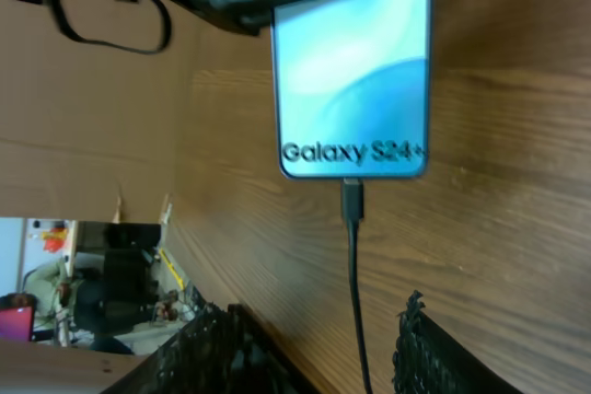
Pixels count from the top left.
Operator: the 3d offset from hand to the phone in hand frame
Report lengths in metres. Tell me briefly.
Robot: The move is 0.015 m to the right, 0.052 m up and 0.108 m forward.
